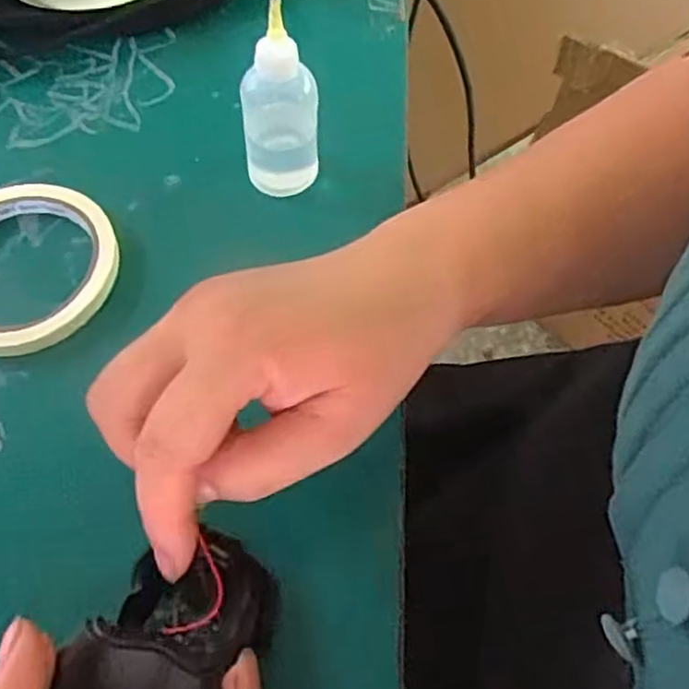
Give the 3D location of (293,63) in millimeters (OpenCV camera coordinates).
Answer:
(-24, -130, 318)

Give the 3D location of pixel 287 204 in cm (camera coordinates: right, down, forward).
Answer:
(-3.1, -7.7, 38.1)

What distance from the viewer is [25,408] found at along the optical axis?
31.8cm

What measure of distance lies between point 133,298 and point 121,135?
0.360 feet

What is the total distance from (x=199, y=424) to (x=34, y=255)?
19.6 cm

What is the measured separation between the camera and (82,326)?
33.5cm

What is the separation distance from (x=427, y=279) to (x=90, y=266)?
0.612ft

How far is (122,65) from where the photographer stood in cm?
42.5

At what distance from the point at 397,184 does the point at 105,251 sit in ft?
0.54

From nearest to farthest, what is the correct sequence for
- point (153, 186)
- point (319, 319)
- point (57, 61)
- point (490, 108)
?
point (319, 319) → point (153, 186) → point (57, 61) → point (490, 108)

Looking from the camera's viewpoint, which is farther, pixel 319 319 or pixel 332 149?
pixel 332 149

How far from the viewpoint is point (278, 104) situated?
33.7 cm

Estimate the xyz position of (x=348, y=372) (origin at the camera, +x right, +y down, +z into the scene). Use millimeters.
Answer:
(1, 8, 229)

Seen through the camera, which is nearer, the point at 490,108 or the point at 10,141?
the point at 10,141

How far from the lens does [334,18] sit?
0.44 metres

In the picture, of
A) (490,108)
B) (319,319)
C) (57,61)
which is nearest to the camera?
(319,319)

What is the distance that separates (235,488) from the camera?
9.14 inches

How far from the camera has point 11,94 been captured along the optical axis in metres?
0.41

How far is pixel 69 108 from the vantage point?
40.4 centimetres

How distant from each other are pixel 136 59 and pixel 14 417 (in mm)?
238

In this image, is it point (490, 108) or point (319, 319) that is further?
point (490, 108)

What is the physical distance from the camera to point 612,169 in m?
0.29

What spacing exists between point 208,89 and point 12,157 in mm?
121
